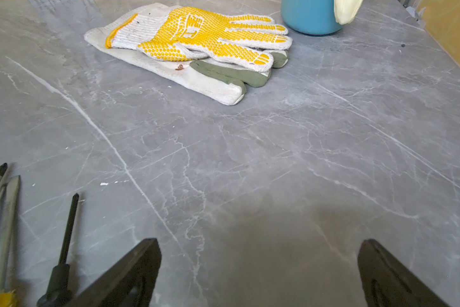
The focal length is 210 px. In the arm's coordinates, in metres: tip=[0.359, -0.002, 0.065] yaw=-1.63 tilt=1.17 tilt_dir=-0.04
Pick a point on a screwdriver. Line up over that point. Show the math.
Screwdriver: at (57, 296)
Spot straight below the gripper: (257, 274)
Gap right in the image ≈ -0.119 m
Gap up in the image ≈ -0.012 m
Image right, in the arm's axes = (cos(yaw), sin(yaw)) = (cos(-1.63), sin(-1.63)) = (-0.059, -0.998)
Image up, in the arm's axes = (-sin(yaw), cos(yaw)) = (0.998, -0.059)
Move = gap right × image right + gap up × image up = -0.119 × (-0.059, -0.998) + (-0.012) × (0.998, -0.059) = (-0.005, 0.119) m
Target = tip + move = (0.359, -0.002) + (-0.005, 0.119) = (0.354, 0.117) m
Distance to move = √((-0.005)² + 0.119²) = 0.119 m
Lined up already (within 0.02 m)? 0.119 ≥ 0.02, so no
